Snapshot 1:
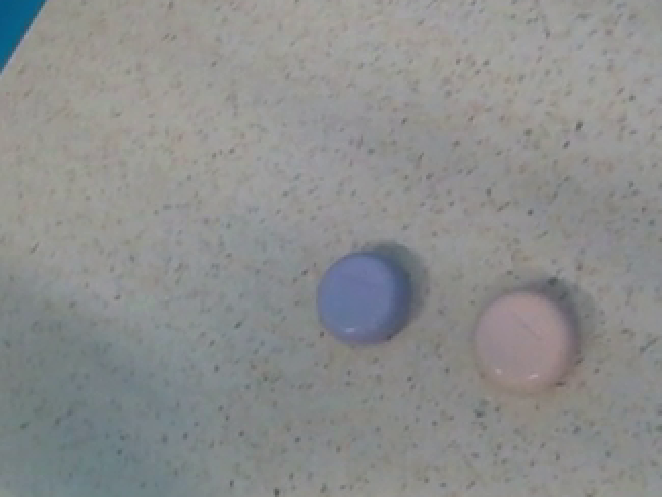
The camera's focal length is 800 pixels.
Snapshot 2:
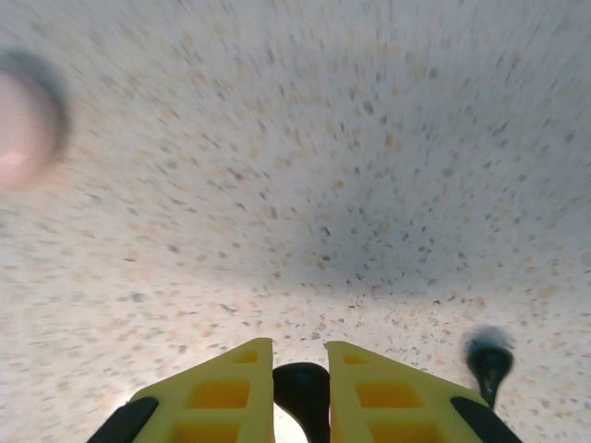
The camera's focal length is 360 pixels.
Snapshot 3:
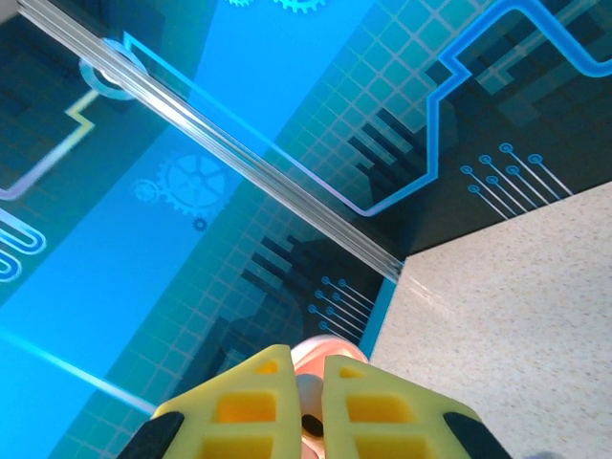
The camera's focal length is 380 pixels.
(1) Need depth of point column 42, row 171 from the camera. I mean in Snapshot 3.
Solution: 66.3 cm
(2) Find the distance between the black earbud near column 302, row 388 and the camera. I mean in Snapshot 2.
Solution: 9.0 cm
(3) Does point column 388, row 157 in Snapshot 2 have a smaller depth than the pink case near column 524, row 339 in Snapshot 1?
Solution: Yes
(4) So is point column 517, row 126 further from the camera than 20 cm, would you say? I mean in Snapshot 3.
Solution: Yes
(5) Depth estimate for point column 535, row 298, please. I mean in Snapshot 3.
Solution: 50.2 cm
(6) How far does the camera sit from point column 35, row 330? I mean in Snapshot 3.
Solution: 59.0 cm
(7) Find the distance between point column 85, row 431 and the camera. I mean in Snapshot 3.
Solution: 57.8 cm
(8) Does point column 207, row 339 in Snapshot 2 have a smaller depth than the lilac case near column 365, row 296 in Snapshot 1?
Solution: Yes
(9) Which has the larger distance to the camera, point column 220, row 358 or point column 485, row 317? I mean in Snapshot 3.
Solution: Point column 220, row 358
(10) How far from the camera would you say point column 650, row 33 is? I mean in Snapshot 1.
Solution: 40.8 cm
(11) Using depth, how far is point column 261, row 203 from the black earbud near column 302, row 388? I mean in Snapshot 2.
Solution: 7.7 cm
